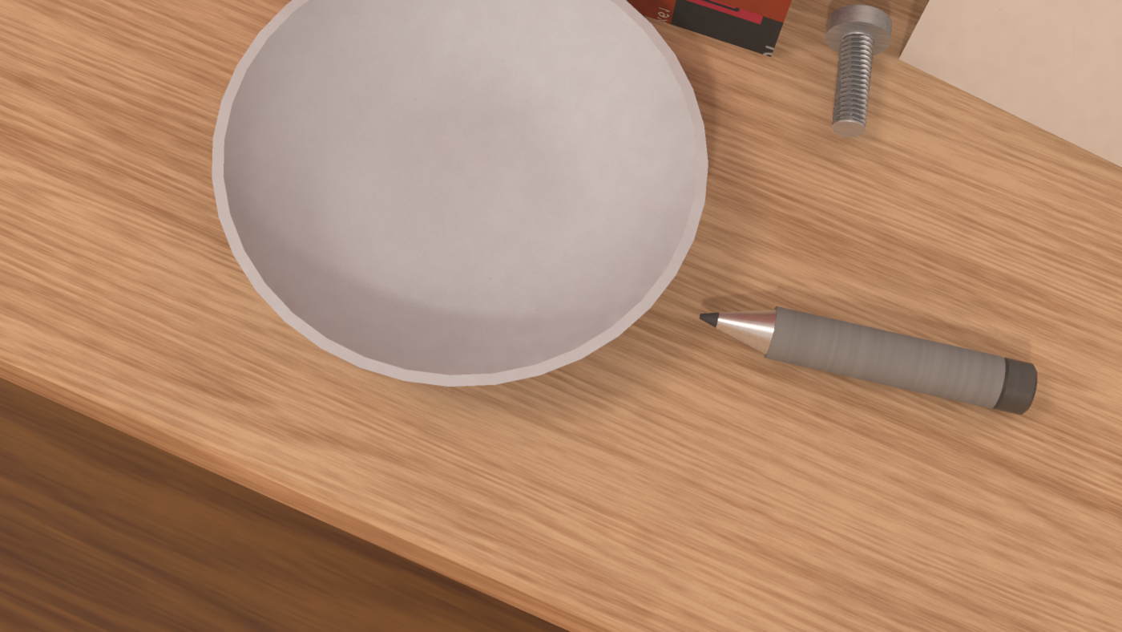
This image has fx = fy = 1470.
For this image, determine the depth of the marker at (883,357). (Unit: m) Round it. Answer: 0.39
Measure the straight-line distance from the bowl at (459,180) to the marker at (883,357). (Unit: m) Round it. Answer: 0.13
What's the straight distance from the spot at pixel (520,89) over to the bolt at (855,62)? (Unit: m) Round it. Answer: 0.10
distance from camera to the bolt at (855,62)? (Unit: m) Round it. Answer: 0.43
Is the spot at pixel (133,557) nearer to the camera than the bowl at (459,180), or the other way round? Answer: bowl at (459,180)
How far from the camera would you say the spot at pixel (348,542) is? (Unit: m) Round it. Answer: 1.05
Tell me how far into the scene the spot at pixel (504,15) sits, measured from the camera. (Unit: m) Round it. Answer: 0.42
camera to the spot at pixel (520,89) distance pls
(Unit: m) Round it. Answer: 0.43
